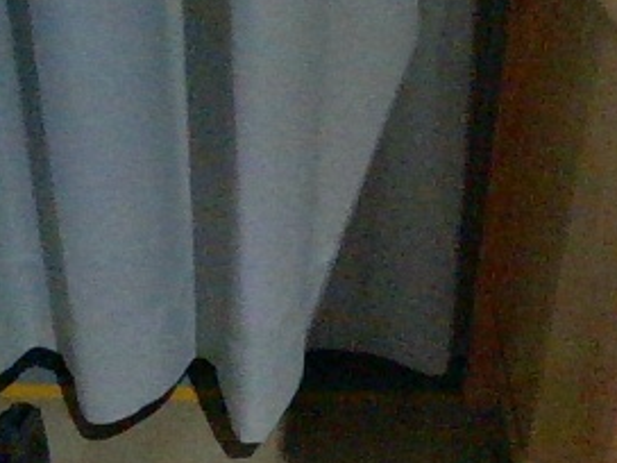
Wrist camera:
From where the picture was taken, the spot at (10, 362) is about thirty-three inches away.
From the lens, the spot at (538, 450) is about twenty-one inches away.
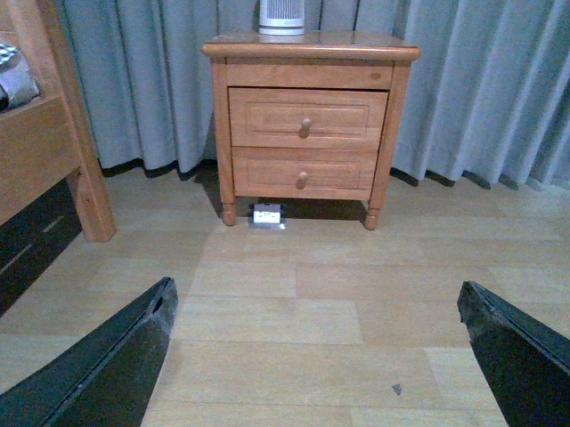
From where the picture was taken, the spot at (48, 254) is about thirty-six inches away.
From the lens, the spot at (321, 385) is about twenty-five inches away.
